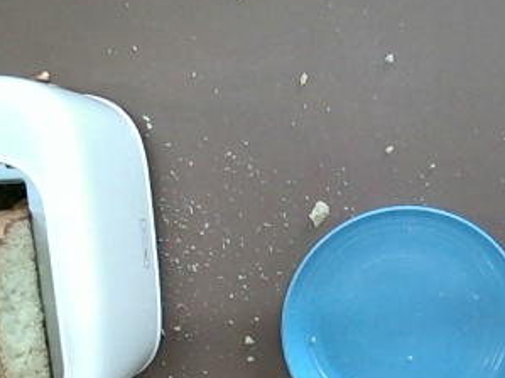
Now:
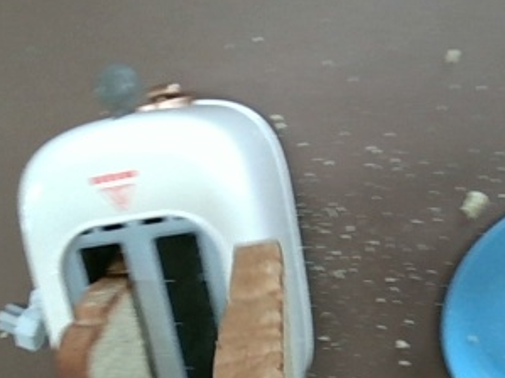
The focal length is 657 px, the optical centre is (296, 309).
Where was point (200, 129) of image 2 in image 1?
[36, 91]
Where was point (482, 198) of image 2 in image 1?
[325, 208]
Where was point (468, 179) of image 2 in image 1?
[314, 190]
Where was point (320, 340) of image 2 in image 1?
[173, 329]
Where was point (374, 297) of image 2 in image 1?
[225, 293]
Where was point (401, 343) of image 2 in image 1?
[248, 339]
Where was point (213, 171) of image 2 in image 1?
[41, 127]
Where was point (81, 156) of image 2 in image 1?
out of view
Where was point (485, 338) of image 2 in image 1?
[325, 340]
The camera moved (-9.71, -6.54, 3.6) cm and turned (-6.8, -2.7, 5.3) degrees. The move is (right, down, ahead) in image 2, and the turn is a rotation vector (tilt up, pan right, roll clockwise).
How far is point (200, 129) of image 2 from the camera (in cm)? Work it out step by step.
In image 1: (36, 91)
Lens distortion: small
Without the rotation = (36, 91) rotated by (6.8, 2.7, -5.3) degrees = (37, 30)
Shift in x = 37 - 200 = -163 px
Pixels from centre = 37 - 296 = -259 px
Depth = (focal length × move right - pixels from centre × move ahead) / shift = (657 × (-9.71) - (-259) × 3.6) / (-163) = (-6379.47 - (-932.4)) / (-163) = -5447.07 / (-163) = 33.4 cm
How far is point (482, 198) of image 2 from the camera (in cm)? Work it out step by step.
In image 1: (325, 208)
Lens distortion: small
Without the rotation = (325, 208) rotated by (6.8, 2.7, -5.3) degrees = (344, 122)
Shift in x = 344 - 482 = -138 px
Pixels from centre = 344 - 296 = 48 px
Depth = (focal length × move right - pixels from centre × move ahead) / shift = (657 × (-9.71) - 48 × 3.6) / (-138) = (-6379.47 - 172.8) / (-138) = -6552.27 / (-138) = 47.5 cm
